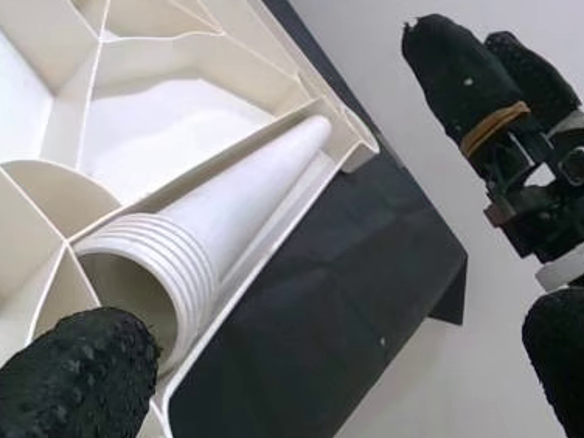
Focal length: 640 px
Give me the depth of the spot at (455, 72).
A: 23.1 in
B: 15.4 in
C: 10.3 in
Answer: C
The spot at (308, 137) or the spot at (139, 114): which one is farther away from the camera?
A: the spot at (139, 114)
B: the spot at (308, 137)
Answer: B
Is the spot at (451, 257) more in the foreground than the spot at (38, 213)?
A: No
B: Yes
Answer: A
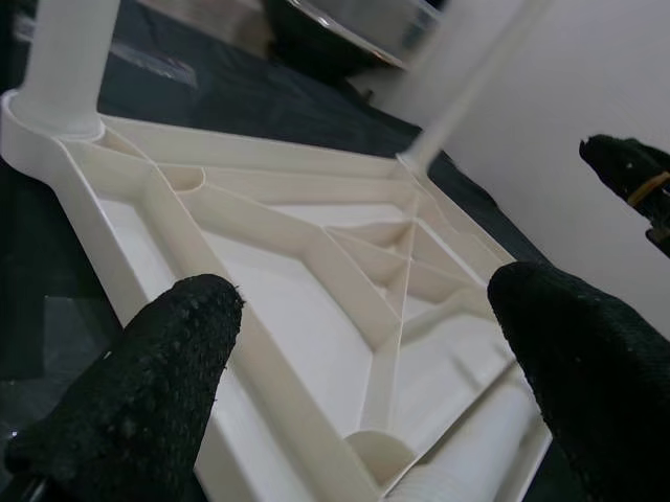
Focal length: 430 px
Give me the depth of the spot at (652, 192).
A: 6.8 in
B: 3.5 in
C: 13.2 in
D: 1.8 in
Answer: C
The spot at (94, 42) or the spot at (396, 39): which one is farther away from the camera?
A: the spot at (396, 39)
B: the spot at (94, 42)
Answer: A
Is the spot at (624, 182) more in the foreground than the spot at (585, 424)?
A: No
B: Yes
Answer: A
